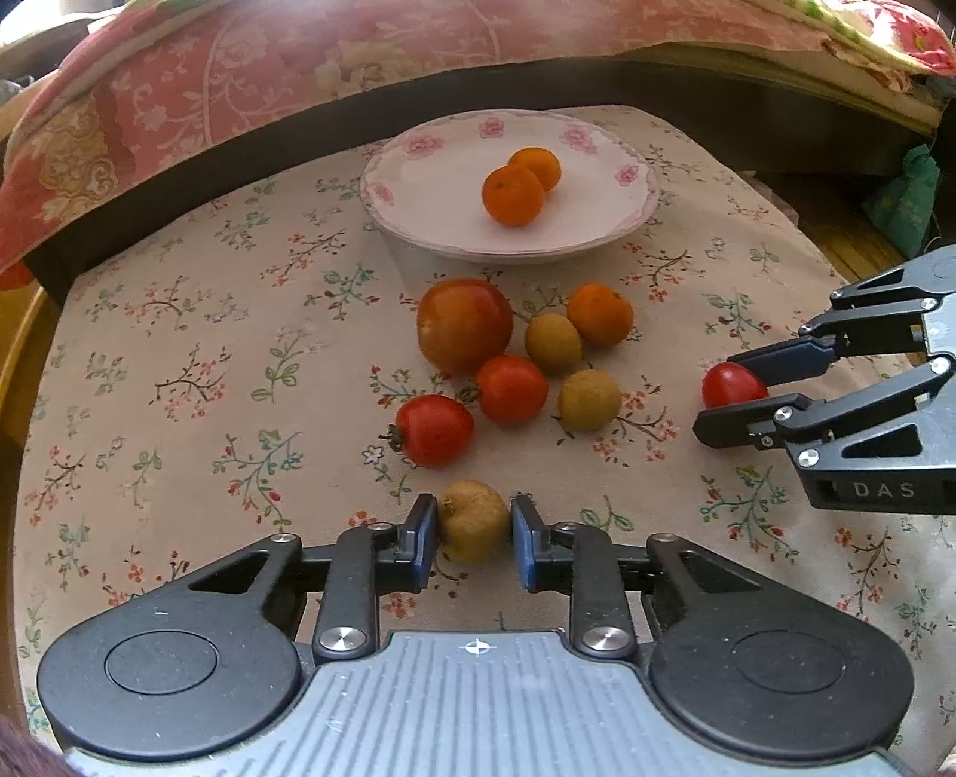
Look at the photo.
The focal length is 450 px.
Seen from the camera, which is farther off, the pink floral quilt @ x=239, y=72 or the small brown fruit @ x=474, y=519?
the pink floral quilt
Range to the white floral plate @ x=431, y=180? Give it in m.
0.279 m
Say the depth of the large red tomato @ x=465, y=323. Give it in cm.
18.3 cm
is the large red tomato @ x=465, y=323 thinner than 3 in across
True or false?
true
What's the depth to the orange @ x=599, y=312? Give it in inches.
7.6 in
